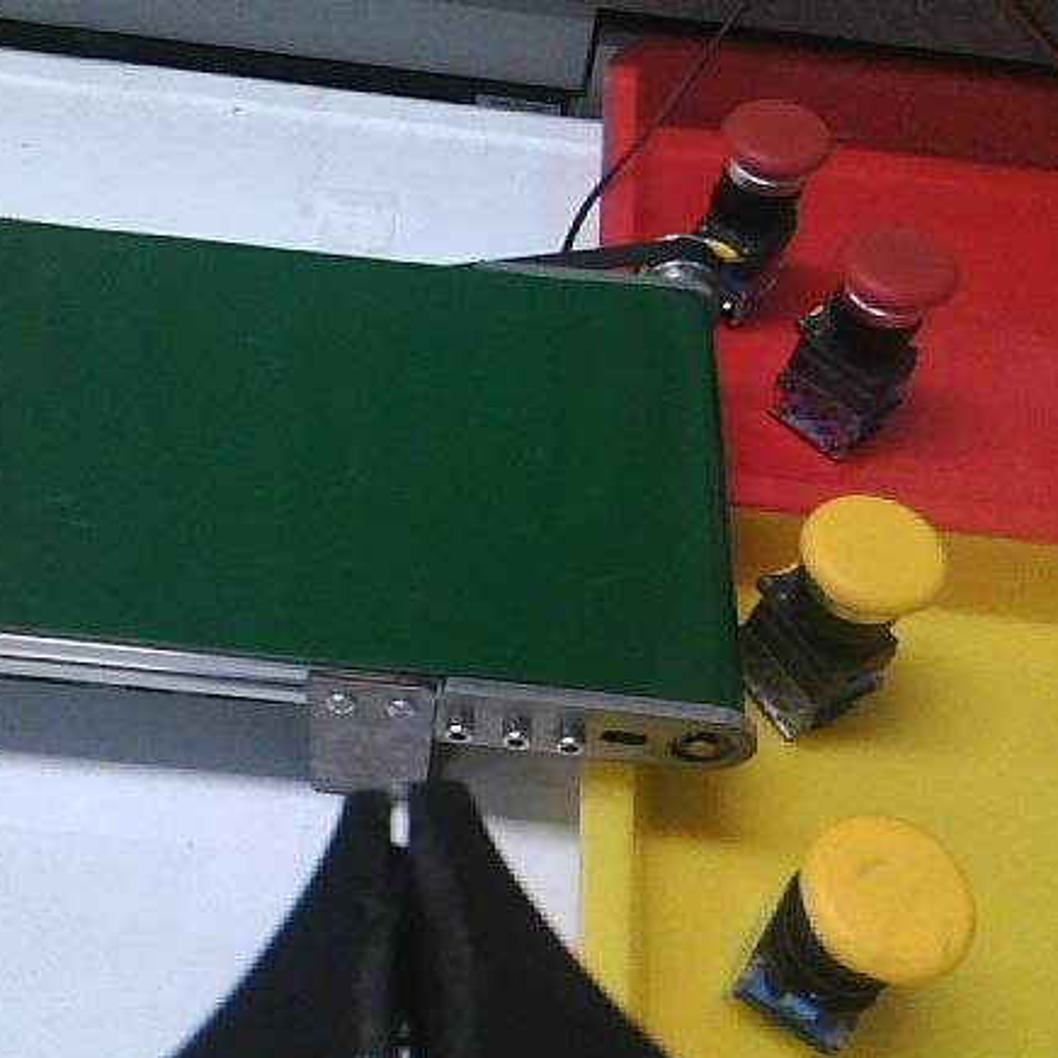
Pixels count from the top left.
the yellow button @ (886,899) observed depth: 10.4in
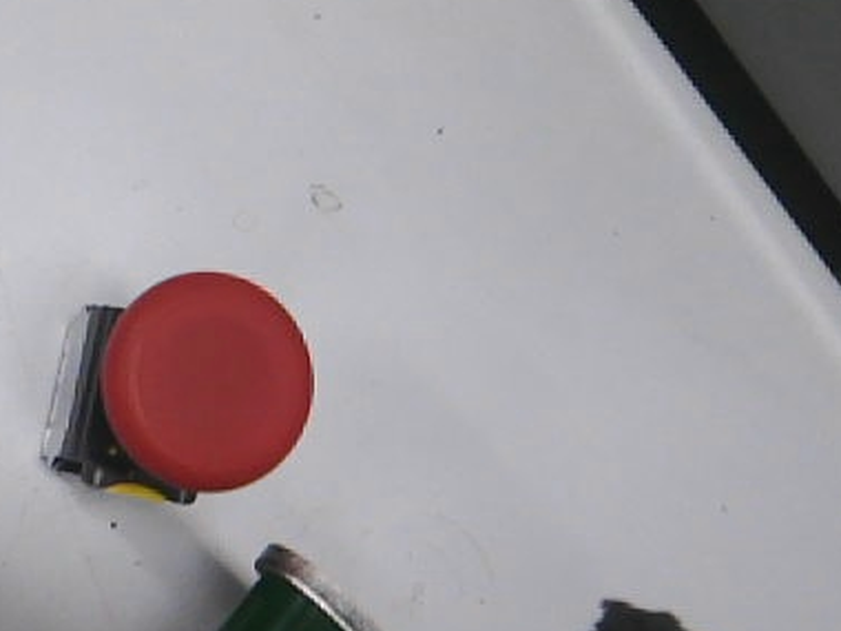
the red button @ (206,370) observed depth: 7.4in
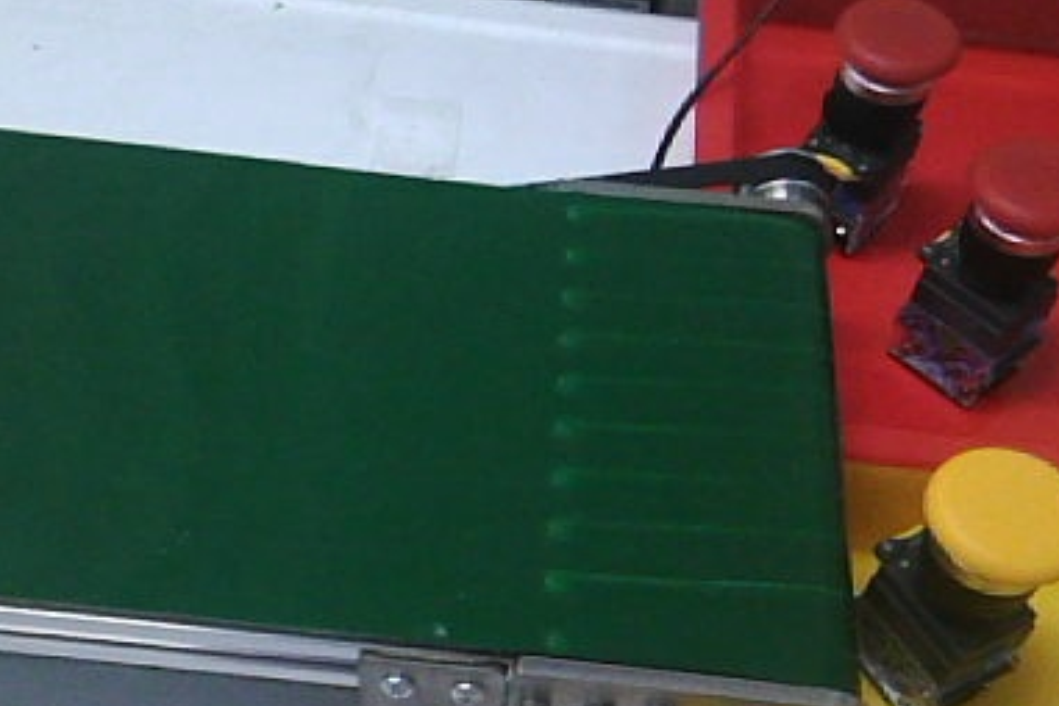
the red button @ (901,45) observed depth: 16.3in
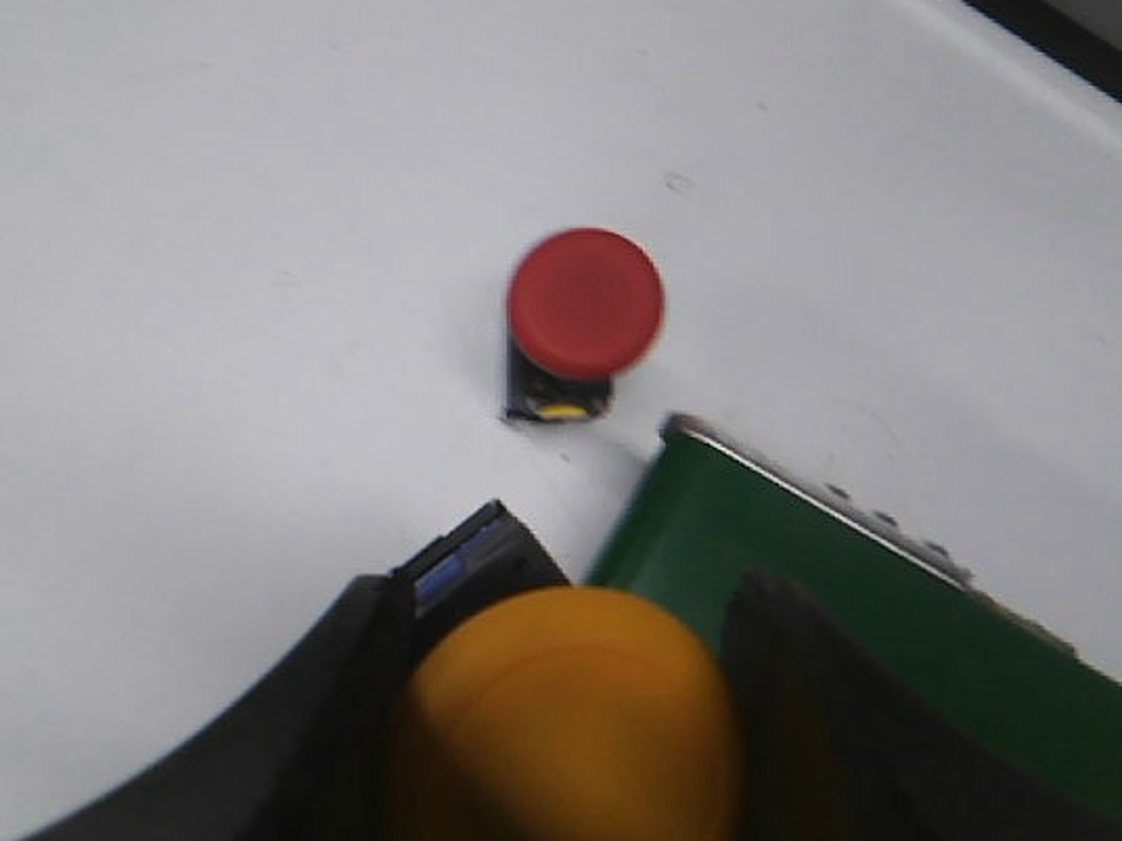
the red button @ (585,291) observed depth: 9.5in
